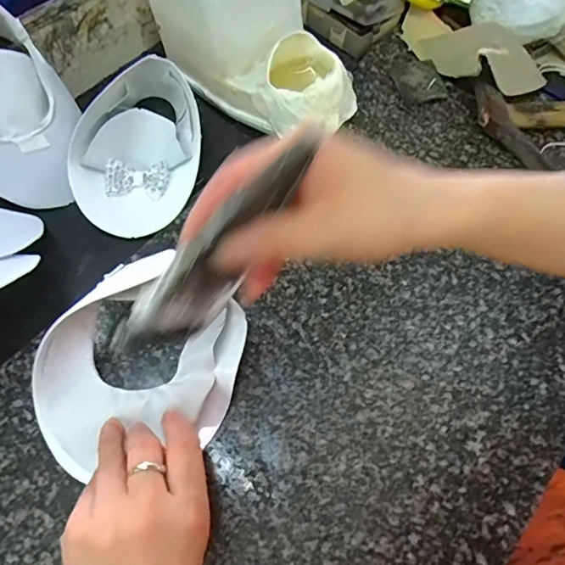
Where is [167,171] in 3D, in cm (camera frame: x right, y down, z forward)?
(-10.6, -10.2, 44.4)

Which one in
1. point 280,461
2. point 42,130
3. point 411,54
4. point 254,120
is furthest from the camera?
point 411,54

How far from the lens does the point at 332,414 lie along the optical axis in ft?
1.13

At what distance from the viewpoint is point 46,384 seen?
0.33 metres

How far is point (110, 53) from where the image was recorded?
1.657 ft

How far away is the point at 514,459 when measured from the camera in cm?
33.3

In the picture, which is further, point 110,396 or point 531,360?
point 531,360

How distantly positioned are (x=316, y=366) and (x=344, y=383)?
0.02 m

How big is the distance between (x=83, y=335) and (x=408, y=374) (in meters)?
0.24

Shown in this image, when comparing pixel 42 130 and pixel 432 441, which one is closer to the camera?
pixel 432 441

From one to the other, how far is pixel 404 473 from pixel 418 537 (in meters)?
0.04

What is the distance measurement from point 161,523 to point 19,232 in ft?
0.86

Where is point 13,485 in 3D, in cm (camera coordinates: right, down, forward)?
(-17.8, 13.4, 31.9)

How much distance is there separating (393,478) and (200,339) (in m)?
0.16

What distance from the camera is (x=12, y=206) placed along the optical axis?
428 mm

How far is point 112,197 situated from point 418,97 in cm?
31.4

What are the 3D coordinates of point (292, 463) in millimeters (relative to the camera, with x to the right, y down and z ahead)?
(7, 124, 330)

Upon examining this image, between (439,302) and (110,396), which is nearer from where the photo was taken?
(110,396)

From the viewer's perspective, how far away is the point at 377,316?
382 mm

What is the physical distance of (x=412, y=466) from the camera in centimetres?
33.1

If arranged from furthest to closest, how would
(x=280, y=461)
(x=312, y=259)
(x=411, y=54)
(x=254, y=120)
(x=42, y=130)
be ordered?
(x=411, y=54) → (x=254, y=120) → (x=42, y=130) → (x=280, y=461) → (x=312, y=259)

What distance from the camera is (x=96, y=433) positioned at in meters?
0.33

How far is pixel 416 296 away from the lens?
392mm
